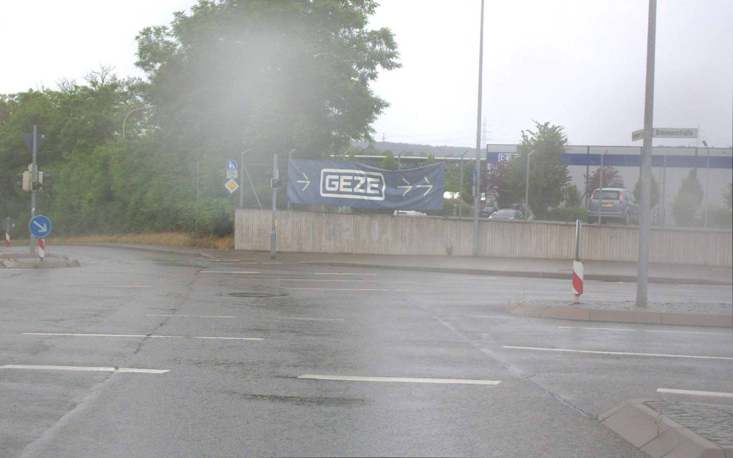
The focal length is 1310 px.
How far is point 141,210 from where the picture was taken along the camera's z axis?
71.1 meters

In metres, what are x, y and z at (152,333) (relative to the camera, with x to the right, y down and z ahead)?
(-2.63, 1.34, 16.20)

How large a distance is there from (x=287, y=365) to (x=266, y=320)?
5240 millimetres

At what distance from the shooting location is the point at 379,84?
52.1 meters

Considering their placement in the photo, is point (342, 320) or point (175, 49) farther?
point (175, 49)

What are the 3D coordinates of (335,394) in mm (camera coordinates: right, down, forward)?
(-232, 1400, 10801)

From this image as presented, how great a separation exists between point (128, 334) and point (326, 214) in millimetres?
28439

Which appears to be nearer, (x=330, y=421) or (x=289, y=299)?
(x=330, y=421)

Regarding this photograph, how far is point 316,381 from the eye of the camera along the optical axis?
450 inches

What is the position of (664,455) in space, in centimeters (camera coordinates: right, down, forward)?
(182, 139, 792)

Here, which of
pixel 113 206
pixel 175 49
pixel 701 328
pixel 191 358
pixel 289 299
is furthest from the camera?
pixel 113 206

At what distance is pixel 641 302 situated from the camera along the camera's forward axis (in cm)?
2085

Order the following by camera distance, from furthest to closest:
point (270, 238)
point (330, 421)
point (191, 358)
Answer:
point (270, 238), point (191, 358), point (330, 421)

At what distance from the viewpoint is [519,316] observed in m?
19.1

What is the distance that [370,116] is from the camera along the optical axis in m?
49.8

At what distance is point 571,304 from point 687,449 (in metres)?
12.2

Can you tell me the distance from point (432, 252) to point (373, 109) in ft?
32.3

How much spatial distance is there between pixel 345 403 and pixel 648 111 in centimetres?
1089

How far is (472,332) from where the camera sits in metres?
16.6

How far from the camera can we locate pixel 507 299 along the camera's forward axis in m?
22.7

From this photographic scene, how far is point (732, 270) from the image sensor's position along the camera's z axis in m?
33.3

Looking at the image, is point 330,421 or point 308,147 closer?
point 330,421

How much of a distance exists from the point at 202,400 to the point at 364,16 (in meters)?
44.1
